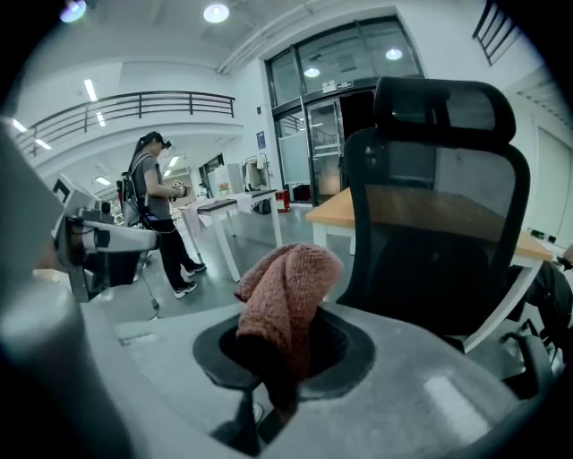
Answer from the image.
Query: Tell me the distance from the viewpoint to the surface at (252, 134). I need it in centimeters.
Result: The camera is 309.0 cm from the surface at (252, 134).
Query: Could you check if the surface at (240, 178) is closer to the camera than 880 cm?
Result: yes
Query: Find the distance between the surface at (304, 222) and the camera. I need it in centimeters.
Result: I'd estimate 242.0 cm.
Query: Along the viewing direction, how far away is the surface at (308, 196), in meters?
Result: I'd estimate 3.365 m.
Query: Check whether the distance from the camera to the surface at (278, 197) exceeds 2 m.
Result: yes
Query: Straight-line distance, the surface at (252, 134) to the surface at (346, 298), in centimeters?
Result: It's about 406.1 cm.
